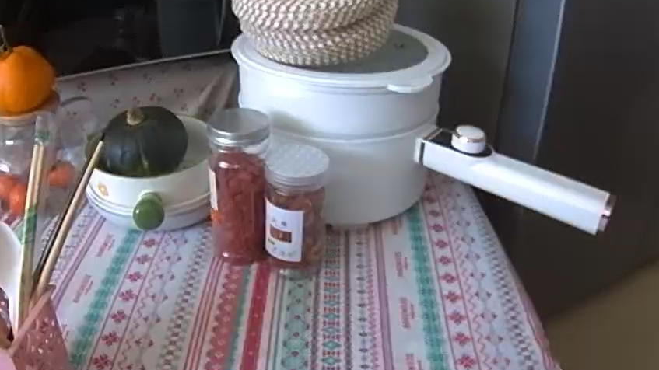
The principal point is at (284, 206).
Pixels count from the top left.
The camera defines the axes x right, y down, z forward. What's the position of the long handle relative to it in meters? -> (0.233, -0.023, 0.528)
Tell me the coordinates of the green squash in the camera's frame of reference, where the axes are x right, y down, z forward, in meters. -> (-0.151, -0.042, 0.595)
